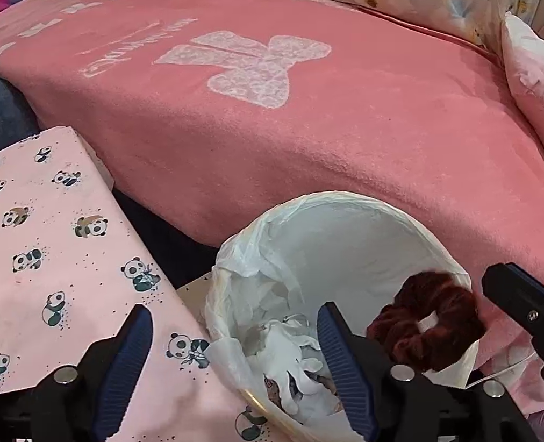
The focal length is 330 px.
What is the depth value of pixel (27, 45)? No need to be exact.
47 centimetres

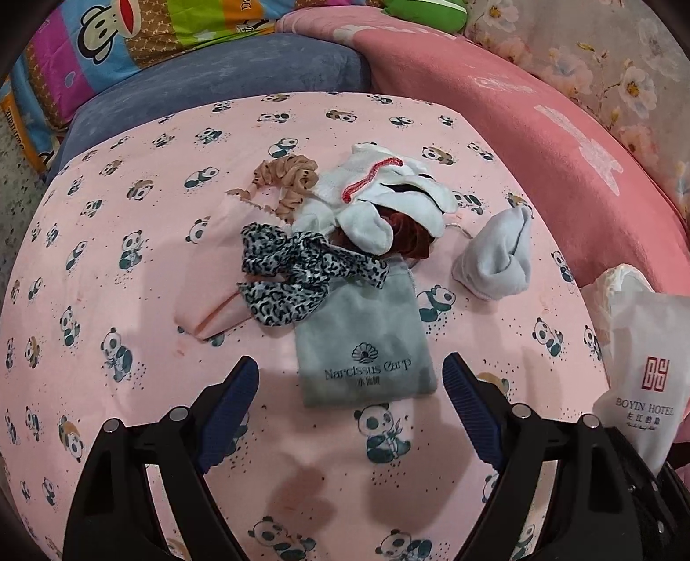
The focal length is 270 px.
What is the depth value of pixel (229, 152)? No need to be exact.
22 centimetres

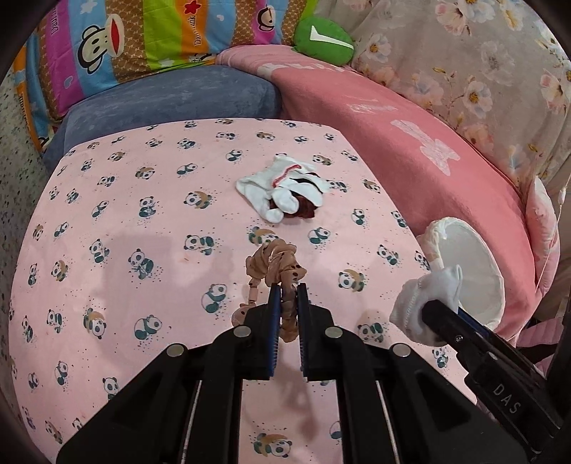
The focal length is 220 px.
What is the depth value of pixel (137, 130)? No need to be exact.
33 centimetres

